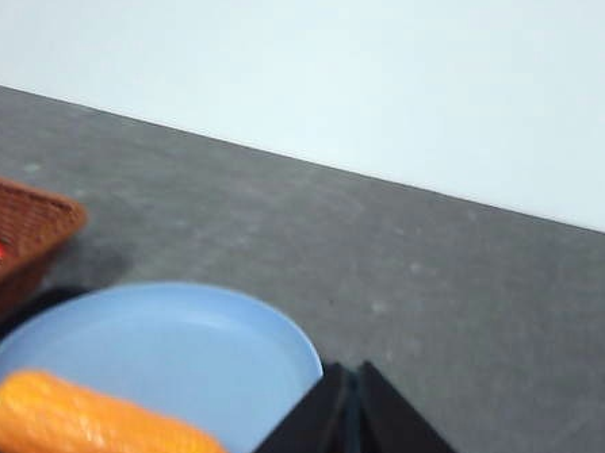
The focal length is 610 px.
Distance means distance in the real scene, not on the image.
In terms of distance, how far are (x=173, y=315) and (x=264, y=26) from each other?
1.377 feet

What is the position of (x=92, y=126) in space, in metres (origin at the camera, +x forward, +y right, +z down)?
(0.815, -0.269, -0.129)

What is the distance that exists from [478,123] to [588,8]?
0.161 metres

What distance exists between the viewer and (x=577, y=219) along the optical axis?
0.698 m

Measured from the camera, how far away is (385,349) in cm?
46.7

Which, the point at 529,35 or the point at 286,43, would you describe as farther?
the point at 286,43

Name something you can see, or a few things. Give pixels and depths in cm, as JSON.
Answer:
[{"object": "plate", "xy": [175, 349], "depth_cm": 43.2}, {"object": "corn", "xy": [103, 438], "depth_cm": 31.1}]

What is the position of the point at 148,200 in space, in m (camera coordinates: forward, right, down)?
(0.645, -0.159, -0.026)

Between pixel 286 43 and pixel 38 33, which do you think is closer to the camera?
pixel 286 43

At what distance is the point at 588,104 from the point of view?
0.645 meters

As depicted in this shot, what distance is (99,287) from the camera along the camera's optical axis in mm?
503

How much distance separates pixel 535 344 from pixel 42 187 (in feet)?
1.648

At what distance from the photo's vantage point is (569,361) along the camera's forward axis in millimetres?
473

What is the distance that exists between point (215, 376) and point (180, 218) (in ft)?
0.791

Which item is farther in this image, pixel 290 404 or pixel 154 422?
pixel 290 404

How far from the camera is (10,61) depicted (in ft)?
2.910

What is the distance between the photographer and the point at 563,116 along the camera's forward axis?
2.160 ft

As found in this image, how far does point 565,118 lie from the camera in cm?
65.8
